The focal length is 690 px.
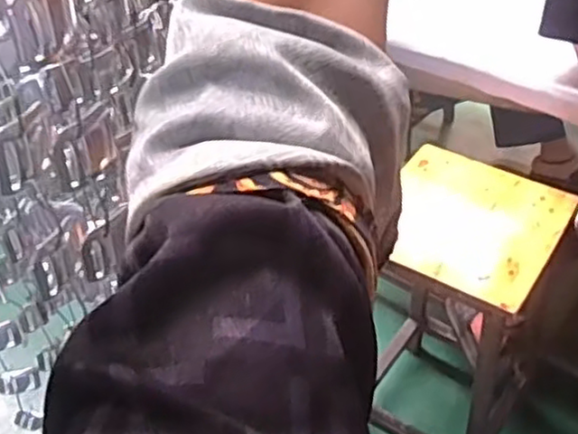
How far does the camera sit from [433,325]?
5.318 ft

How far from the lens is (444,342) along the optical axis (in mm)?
1676

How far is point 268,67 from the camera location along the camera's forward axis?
219 millimetres

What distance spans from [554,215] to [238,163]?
1.03 m

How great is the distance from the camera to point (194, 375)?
17.0 cm

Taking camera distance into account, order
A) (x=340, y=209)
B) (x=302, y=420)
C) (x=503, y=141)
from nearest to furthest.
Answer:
(x=302, y=420), (x=340, y=209), (x=503, y=141)

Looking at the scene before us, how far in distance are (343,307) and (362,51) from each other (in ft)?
0.34

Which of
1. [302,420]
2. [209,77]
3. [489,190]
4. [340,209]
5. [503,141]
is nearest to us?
[302,420]

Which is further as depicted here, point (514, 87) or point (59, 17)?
point (514, 87)

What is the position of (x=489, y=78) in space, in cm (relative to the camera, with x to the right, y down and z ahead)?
(35.8, -24.7, 121.0)

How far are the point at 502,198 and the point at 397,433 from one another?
0.54m

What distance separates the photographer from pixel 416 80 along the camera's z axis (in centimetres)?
132.1

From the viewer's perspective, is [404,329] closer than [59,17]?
No

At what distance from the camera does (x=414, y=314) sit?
1.64 meters

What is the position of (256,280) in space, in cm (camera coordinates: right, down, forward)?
(-0.9, 1.7, 18.4)

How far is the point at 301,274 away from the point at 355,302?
18 millimetres

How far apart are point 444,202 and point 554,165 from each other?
1.11 metres

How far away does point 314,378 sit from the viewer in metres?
0.18

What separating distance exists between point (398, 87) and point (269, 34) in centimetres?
5.3

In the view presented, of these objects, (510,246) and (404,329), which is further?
(404,329)

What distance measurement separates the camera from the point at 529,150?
2.29 m

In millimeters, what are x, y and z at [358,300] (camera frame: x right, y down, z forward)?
(19, 23, 191)

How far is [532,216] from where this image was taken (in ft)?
3.70
